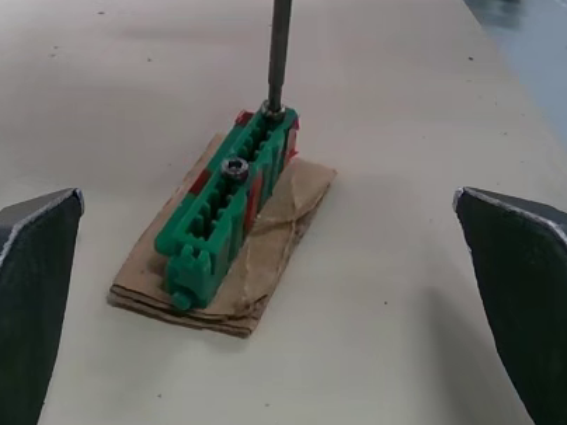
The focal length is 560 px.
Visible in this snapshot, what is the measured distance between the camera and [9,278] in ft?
0.214

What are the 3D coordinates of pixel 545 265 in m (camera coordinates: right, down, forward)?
(0.035, 0.007, 0.079)

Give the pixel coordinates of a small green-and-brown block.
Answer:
(225, 204)

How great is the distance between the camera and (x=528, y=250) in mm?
82

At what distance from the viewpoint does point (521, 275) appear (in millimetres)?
84

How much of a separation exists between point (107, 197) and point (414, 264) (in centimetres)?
6.6

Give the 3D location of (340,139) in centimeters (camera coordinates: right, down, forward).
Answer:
(1.4, -1.9, 14.3)

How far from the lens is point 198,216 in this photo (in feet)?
0.333

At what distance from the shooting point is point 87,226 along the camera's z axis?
11.3 cm

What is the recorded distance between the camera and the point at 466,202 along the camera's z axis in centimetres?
10.0

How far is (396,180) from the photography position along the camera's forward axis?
135mm

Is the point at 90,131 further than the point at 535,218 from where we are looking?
Yes

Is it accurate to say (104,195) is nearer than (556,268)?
No

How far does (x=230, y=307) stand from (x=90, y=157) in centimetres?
5.3

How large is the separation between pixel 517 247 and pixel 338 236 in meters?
0.041

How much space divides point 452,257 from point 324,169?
0.034m

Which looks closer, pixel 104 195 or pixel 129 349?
pixel 129 349

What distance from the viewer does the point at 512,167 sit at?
0.142 m
